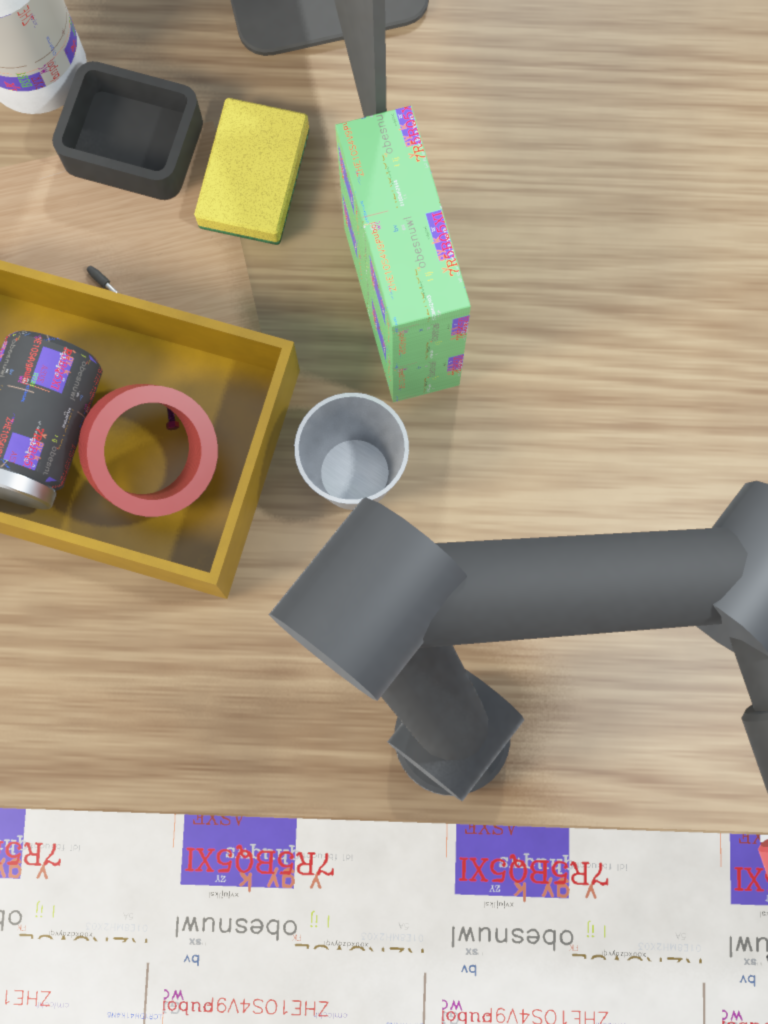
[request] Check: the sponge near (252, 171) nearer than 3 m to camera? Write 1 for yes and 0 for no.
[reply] 1
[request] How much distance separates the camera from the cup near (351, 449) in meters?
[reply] 1.21
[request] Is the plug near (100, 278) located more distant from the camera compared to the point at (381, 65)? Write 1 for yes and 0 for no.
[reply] 1
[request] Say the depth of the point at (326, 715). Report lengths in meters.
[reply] 1.17
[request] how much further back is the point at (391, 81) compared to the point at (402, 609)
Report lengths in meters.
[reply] 0.58
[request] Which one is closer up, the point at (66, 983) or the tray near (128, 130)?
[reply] tray near (128, 130)
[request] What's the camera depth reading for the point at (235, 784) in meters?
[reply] 1.16
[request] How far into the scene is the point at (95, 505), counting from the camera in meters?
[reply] 1.21
